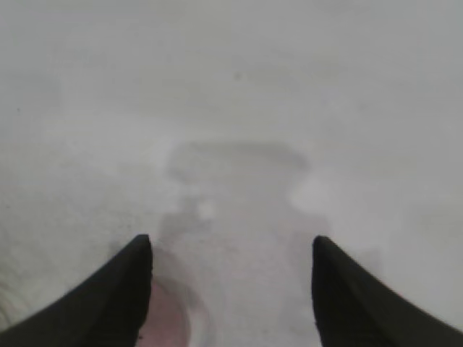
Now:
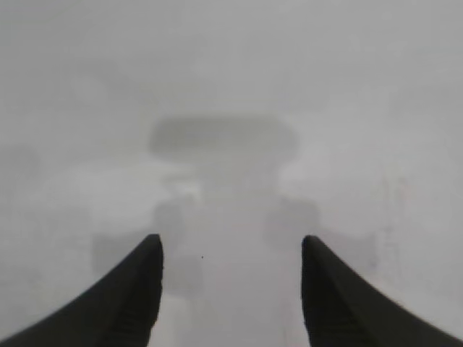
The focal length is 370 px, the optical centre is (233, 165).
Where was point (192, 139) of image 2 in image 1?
[416, 176]
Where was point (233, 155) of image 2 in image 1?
[449, 205]
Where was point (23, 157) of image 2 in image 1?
[255, 130]
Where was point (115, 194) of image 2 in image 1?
[324, 196]
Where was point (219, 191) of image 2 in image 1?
[423, 233]
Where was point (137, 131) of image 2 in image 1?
[367, 148]
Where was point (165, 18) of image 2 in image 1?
[433, 57]
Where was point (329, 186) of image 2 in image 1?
out of view
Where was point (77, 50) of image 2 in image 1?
[342, 56]
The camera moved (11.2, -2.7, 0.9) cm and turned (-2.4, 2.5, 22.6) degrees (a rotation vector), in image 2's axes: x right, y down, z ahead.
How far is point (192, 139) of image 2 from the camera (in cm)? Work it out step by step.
In image 1: (416, 176)
Lens distortion: small
Corrected for the turn = (416, 176) rotated by (2.4, -2.5, -22.6) degrees = (385, 94)
Disparity in x = 385 - 192 = 193 px
Pixels from centre = 385 - 233 = 152 px
Depth = (focal length * move right - pixels from centre * move ahead) / disparity = (370 * 11.2 - 152 * 0.9) / 193 = (4144 - 136.8) / 193 = 4007.2 / 193 = 20.8 cm
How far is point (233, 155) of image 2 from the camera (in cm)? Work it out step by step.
In image 1: (449, 205)
Lens distortion: small
Corrected for the turn = (449, 205) rotated by (2.4, -2.5, -22.6) degrees = (424, 108)
Disparity in x = 424 - 233 = 191 px
Pixels from centre = 424 - 233 = 191 px
Depth = (focal length * move right - pixels from centre * move ahead) / disparity = (370 * 11.2 - 191 * 0.9) / 191 = (4144 - 171.9) / 191 = 3972.1 / 191 = 20.8 cm
